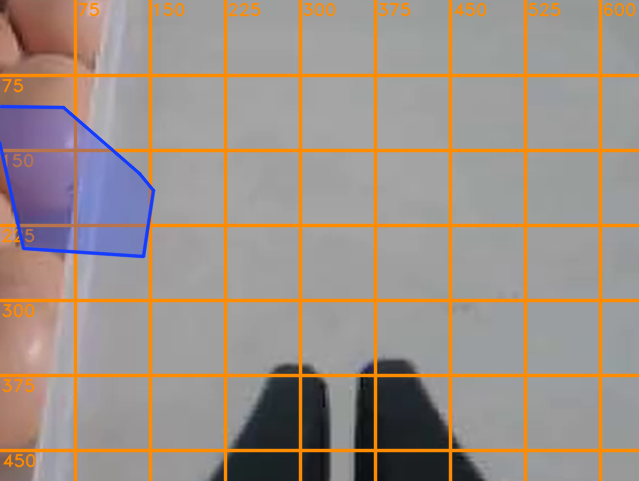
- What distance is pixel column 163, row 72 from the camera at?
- about 401 millimeters
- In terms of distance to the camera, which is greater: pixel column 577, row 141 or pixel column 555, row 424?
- pixel column 577, row 141
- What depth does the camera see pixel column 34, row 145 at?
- about 328 millimeters
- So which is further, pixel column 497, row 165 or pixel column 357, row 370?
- pixel column 497, row 165
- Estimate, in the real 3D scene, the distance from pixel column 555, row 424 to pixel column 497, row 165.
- about 99 millimeters
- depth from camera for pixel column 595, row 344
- about 312 millimeters
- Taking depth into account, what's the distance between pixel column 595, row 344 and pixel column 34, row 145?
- about 173 millimeters
